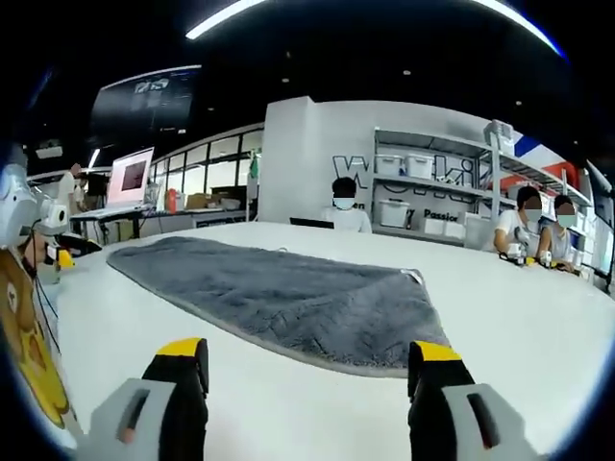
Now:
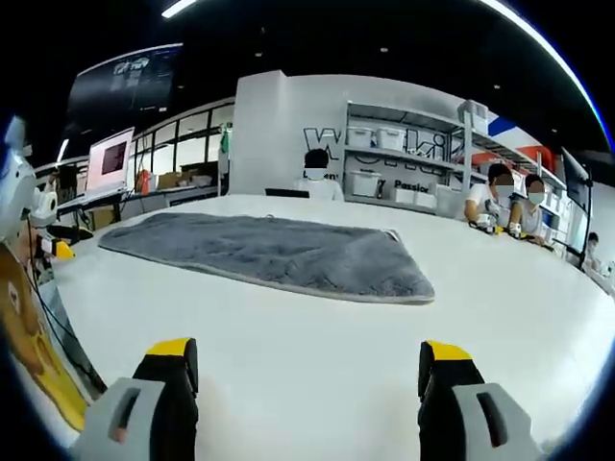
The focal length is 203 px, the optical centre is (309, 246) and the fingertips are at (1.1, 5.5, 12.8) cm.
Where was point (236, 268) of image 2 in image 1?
[221, 313]
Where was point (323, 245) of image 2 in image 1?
[326, 292]
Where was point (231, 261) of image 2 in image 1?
[218, 303]
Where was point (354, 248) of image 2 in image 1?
[362, 297]
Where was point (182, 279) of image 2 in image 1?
[168, 315]
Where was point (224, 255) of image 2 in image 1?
[213, 295]
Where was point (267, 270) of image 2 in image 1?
[251, 321]
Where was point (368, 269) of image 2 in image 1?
[374, 328]
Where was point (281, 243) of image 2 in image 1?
[279, 286]
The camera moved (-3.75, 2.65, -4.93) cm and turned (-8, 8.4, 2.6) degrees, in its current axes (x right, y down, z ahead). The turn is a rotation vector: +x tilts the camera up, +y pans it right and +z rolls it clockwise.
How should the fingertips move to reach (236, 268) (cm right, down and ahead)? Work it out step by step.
Same point in image 1: (221, 313)
Lens distortion: too large to triangulate
Estimated depth ≈ 25.8 cm
Right of the camera ≈ -9.7 cm
Down from the camera ≈ 3.0 cm
Offset = (right, down, depth) − fingertips = (-9.7, 3.0, 25.8) − (1.1, 5.5, 12.8) = (-10.8, -2.5, 13.0) cm
Would closing now pinch that exact spot? no
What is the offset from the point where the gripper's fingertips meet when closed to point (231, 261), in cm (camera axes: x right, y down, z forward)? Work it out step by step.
Same point in image 1: (218, 303)
Lens distortion: too large to triangulate
Estimated depth ≈ 27.1 cm
Right of the camera ≈ -11.1 cm
Down from the camera ≈ 2.2 cm
Offset = (right, down, depth) − fingertips = (-11.1, 2.2, 27.1) − (1.1, 5.5, 12.8) = (-12.2, -3.3, 14.3) cm
Would closing now pinch that exact spot? no
